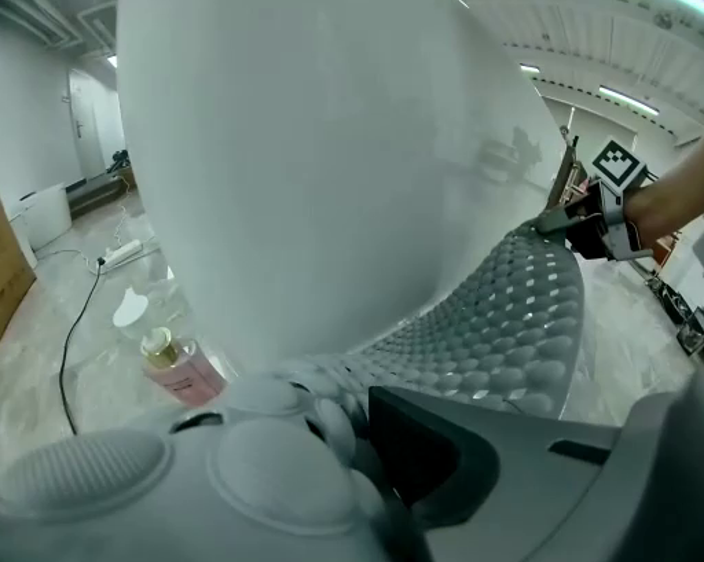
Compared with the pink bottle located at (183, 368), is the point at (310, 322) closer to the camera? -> no
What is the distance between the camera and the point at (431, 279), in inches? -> 18.5in
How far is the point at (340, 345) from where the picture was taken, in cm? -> 39.6cm
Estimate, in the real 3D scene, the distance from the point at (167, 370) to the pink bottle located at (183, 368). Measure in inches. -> 0.7in
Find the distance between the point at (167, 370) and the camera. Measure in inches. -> 6.8in
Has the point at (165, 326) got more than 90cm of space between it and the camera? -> no
